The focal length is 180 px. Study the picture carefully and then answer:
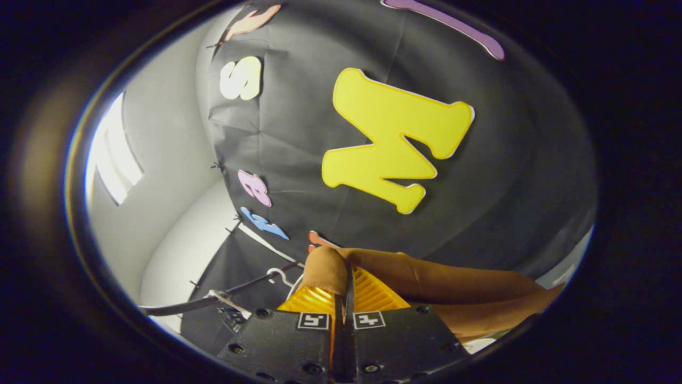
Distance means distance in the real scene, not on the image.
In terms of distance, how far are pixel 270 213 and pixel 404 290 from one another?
0.81 m

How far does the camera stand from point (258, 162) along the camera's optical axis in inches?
24.35

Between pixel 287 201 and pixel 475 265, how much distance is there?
2.738 feet

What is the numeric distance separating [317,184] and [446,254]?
52.1 centimetres

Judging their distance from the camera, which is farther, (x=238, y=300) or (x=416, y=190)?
(x=238, y=300)

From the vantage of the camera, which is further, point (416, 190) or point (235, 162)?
point (235, 162)

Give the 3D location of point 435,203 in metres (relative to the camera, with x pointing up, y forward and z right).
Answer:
(-0.020, 0.391, 0.236)

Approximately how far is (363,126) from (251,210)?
0.91m

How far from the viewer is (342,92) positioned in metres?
0.30

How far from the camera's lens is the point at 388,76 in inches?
9.43

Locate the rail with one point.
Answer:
[213, 299]

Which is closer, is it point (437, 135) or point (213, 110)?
point (437, 135)

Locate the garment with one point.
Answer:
[442, 287]

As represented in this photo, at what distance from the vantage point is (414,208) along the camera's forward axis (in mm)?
426

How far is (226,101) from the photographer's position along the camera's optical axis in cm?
47.7

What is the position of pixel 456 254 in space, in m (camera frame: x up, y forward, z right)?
(-0.227, 0.469, 0.397)

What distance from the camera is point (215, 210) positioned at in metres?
1.69

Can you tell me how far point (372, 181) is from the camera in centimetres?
42.2

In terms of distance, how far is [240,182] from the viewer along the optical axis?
79.3cm
